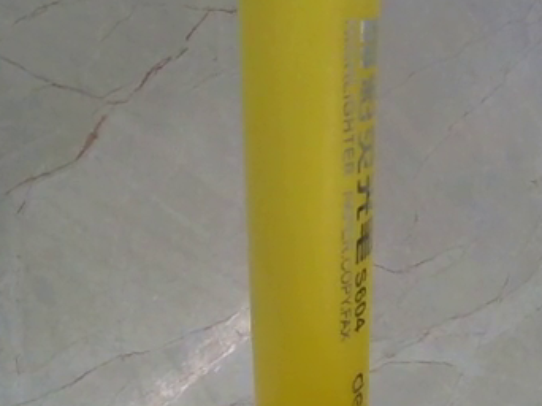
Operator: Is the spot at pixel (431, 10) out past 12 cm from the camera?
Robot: Yes
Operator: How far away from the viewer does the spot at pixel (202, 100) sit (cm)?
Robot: About 16.8 cm
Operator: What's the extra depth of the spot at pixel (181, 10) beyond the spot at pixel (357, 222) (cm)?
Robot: About 9.1 cm
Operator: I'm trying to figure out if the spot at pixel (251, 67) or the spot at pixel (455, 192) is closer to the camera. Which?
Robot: The spot at pixel (251, 67)
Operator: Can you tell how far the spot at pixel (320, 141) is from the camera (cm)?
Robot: About 6.9 cm
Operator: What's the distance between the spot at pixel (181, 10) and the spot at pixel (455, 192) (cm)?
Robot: About 10.7 cm
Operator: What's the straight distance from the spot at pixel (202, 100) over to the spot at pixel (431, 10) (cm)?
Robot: About 8.3 cm
